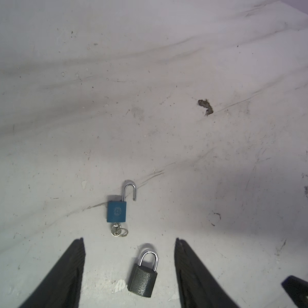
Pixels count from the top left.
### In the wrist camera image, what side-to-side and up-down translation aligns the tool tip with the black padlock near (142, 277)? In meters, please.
0.016 metres right, 0.145 metres down

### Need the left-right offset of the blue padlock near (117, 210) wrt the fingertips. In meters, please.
0.017 metres left

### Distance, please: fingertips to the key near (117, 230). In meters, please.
0.142 metres

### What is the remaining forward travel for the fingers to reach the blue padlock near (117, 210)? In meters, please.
0.106 metres

